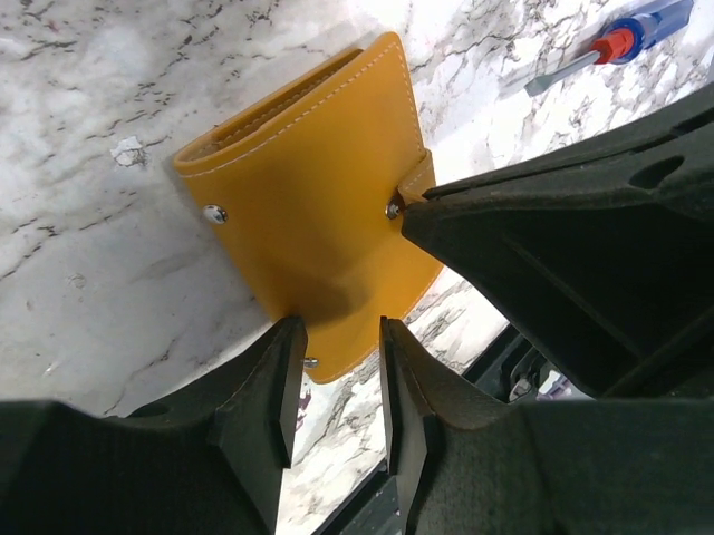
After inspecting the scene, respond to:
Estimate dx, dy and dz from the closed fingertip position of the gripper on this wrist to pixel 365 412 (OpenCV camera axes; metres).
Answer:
(0.009, 0.054, 0.077)

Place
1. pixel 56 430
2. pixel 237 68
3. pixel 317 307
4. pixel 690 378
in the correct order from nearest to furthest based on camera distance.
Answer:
pixel 56 430 < pixel 690 378 < pixel 237 68 < pixel 317 307

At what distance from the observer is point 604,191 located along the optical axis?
0.298 feet

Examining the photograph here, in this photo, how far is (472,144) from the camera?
204 mm

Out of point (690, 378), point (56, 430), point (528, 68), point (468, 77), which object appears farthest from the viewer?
point (528, 68)

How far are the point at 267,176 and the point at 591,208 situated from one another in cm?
7.9

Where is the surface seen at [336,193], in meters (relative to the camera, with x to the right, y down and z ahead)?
(-0.007, -0.024, 0.132)

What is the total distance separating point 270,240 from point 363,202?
1.33 inches

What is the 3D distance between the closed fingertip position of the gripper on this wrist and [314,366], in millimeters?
26

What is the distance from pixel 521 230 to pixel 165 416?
0.313 feet

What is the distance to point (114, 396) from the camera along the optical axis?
12.7cm

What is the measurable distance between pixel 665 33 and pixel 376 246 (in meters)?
0.248

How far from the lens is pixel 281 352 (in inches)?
4.72

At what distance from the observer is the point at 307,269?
138 mm

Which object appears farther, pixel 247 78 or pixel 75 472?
pixel 247 78

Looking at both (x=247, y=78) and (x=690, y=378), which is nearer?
(x=690, y=378)

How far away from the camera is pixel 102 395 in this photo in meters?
0.125

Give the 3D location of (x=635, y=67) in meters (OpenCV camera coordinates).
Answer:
(0.194, -0.145, 0.305)

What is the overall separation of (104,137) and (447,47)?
5.07 inches

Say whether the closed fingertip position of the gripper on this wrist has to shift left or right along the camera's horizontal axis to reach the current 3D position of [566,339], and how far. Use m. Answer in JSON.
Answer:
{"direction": "right", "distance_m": 0.066}

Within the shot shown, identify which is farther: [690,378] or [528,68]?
[528,68]

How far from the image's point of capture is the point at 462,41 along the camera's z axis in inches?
6.83

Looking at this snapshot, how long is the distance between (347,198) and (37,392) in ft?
0.327

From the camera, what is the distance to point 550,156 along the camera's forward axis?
0.119 metres

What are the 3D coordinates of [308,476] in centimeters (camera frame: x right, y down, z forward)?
(-2.6, 9.9, 21.2)

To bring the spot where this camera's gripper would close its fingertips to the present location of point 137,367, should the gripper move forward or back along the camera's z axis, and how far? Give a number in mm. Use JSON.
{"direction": "back", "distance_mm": 20}

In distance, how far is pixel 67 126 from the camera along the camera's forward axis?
3.80 inches
